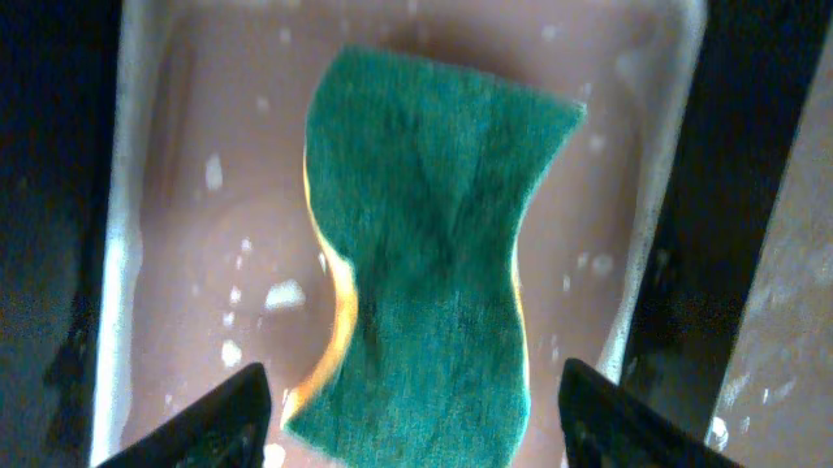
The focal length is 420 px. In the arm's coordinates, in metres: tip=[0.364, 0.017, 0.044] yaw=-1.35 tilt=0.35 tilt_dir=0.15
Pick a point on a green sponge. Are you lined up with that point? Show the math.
Green sponge: at (435, 138)
Spot straight below the gripper: (412, 351)
Offset right in the picture ≈ 0.006 m
Offset up in the picture ≈ 0.057 m
Picture right, in the arm's axes = (cos(yaw), sin(yaw)) = (cos(-1.35), sin(-1.35)) = (0.219, -0.976)
Picture up, in the arm's axes = (-sin(yaw), cos(yaw)) = (0.976, 0.219)
Move = offset right × picture right + offset up × picture up = 0.006 × (0.219, -0.976) + 0.057 × (0.976, 0.219) = (0.057, 0.007) m
Goal = tip + move = (0.364, 0.017) + (0.057, 0.007) = (0.421, 0.024) m
Distance to move = √(0.057² + 0.007²) = 0.057 m
Lined up (within 0.02 m)? 0.057 ≥ 0.02, so no
